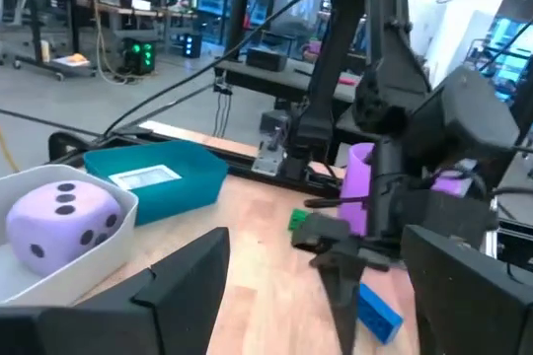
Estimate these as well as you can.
sideways and up-down gripper shift to the blue block at (383,320) - right by 4 inches; down by 8 inches
fingertips → the purple die - 12 inches
the blue block at (383,320) along-axis distance ahead of gripper - 7 inches
